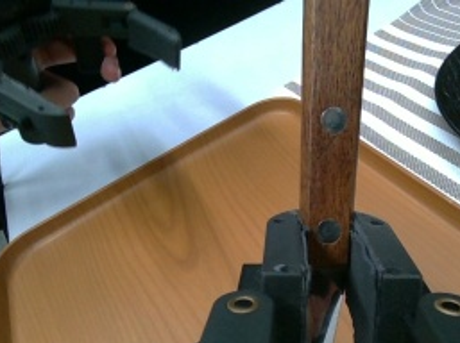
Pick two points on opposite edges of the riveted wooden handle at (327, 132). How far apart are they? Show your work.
Real size: about 1.2 cm
Edge pixels: (303, 131), (358, 135)
Apparent size = sqrt((358 - 303)^2 + (135 - 131)^2) = 55 px
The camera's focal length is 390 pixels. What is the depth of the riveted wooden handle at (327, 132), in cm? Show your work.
Distance = focal length * real size / apparent size = 390 * 1.2 / 55 = 8.5 cm
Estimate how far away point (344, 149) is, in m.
0.085
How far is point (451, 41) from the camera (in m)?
0.349
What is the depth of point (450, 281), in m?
0.199
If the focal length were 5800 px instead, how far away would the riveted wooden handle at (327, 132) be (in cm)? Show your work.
Distance = focal length * real size / apparent size = 5800 * 1.2 / 55 = 126.5 cm
